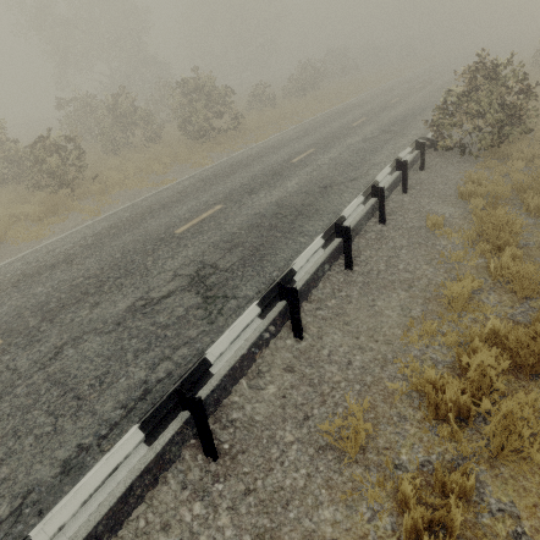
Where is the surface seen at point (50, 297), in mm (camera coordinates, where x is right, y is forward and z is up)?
(-4061, 7159, -486)

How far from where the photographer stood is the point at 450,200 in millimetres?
9204

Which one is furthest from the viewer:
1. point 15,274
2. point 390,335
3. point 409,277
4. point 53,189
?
point 53,189

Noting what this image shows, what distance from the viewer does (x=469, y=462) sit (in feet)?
11.9

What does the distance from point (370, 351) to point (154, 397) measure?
280 centimetres

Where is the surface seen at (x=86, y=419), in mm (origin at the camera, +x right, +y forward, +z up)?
(-2139, 4624, -1717)

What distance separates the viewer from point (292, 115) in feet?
79.8

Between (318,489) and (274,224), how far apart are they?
586 centimetres

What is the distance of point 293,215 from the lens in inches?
359

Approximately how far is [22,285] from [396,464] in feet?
24.6

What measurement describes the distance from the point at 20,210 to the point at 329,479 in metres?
13.6

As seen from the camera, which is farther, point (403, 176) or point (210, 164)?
point (210, 164)

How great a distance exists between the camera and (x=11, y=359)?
569cm

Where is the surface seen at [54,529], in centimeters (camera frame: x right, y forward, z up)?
(-158, 297, -188)

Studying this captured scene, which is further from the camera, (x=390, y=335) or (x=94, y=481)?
(x=390, y=335)

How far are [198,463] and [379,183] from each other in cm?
698

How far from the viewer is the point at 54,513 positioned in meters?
3.02

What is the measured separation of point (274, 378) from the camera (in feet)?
16.6

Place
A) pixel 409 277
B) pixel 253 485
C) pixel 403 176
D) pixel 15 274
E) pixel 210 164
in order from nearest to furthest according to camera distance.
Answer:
pixel 253 485, pixel 409 277, pixel 15 274, pixel 403 176, pixel 210 164

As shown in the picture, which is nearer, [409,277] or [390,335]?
[390,335]

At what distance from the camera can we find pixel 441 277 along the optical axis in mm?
6537
